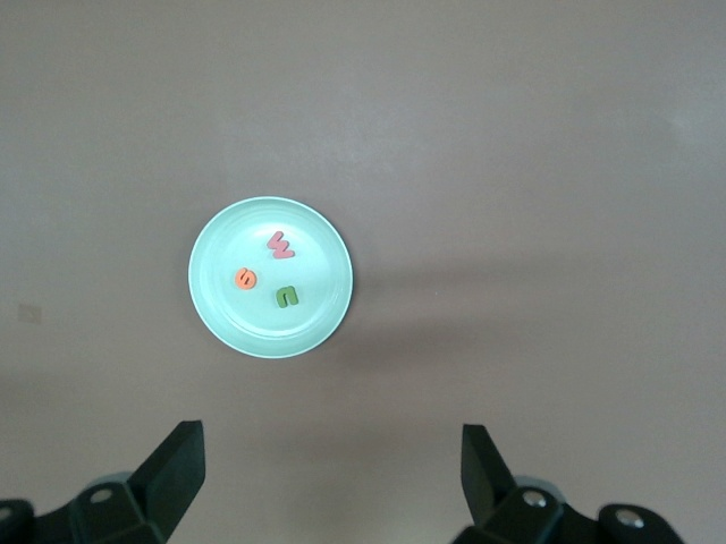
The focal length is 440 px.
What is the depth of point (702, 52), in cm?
50.6
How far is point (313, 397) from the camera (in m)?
0.574
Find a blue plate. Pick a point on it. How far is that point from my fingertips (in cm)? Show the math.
Where the fingertips would meet: at (336, 433), depth: about 16.4 cm
Blue plate: at (270, 269), depth: about 55.0 cm
Forward = object depth - fingertip depth = 55.0 - 16.4 = 38.6 cm
Right of the fingertips: about -10.8 cm
Down from the fingertips: about -6.6 cm
Total distance = sqrt(forward^2 + right^2 + down^2) = sqrt(38.6^2 + (-10.8)^2 + (-6.6)^2) = 40.6 cm
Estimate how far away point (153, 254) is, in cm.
55.2
